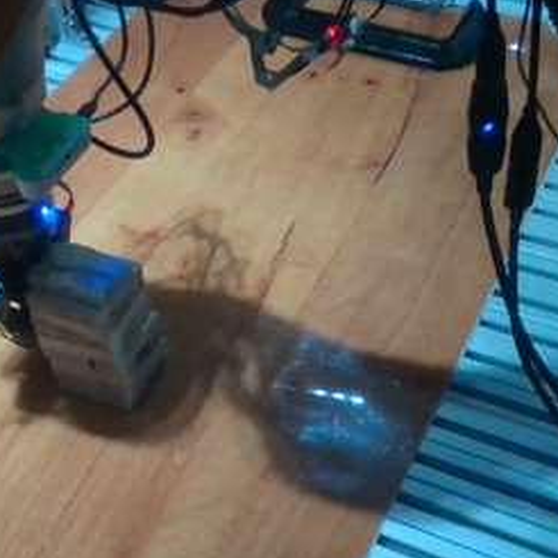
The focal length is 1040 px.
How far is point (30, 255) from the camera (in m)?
0.917
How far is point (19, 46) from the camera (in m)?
0.732
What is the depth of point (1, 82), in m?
0.742
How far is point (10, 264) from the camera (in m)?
0.892
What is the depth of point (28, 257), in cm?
91.5
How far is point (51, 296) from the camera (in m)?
0.977
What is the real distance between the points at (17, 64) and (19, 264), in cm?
20.9
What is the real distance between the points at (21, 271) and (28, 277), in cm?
1.0
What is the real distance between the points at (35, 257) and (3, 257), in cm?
5.3
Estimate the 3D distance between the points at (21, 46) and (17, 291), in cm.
25.9
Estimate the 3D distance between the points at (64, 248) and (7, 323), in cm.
9.7
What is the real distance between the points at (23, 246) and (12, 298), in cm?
7.4
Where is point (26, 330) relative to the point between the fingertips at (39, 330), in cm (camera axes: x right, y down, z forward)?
-0.5, 0.1, -3.5
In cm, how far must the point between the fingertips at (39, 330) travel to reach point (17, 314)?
5.9
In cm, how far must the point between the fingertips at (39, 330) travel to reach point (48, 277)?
6.3
